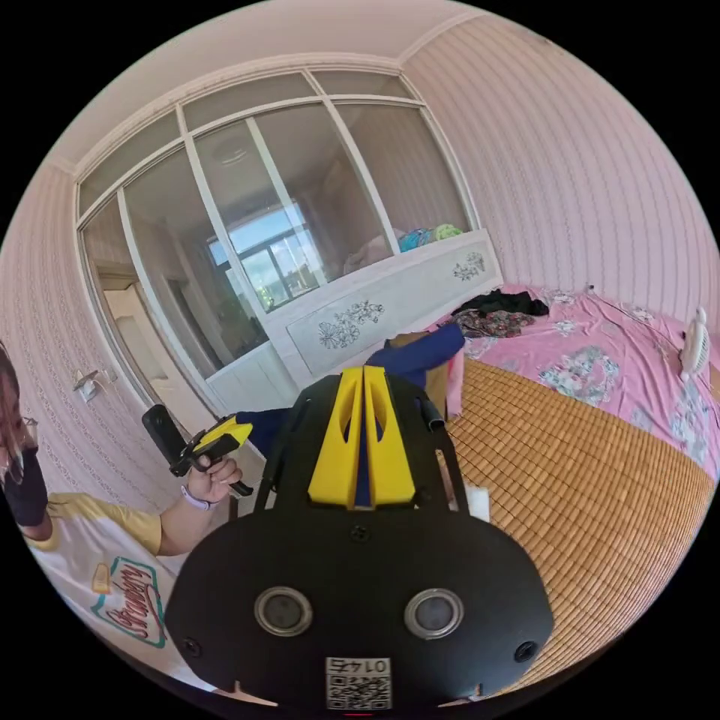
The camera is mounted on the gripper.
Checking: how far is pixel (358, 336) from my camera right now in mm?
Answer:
1144
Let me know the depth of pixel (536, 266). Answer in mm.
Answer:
1143
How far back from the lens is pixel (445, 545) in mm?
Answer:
39
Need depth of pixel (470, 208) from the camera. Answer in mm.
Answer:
1275
